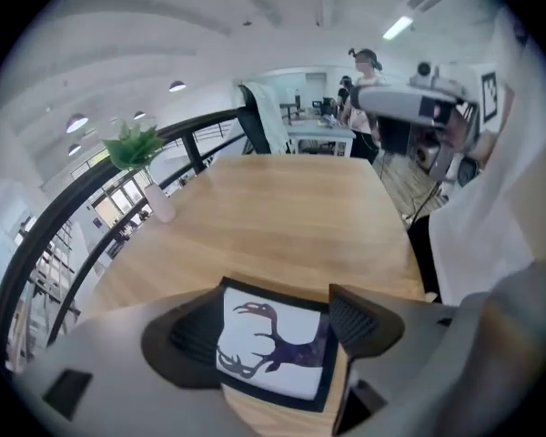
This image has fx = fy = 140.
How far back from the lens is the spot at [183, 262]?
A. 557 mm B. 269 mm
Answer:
B
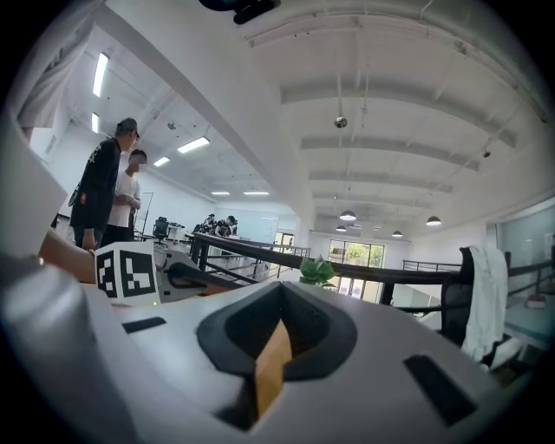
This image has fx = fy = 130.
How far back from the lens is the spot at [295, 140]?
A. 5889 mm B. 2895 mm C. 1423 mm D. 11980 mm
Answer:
B
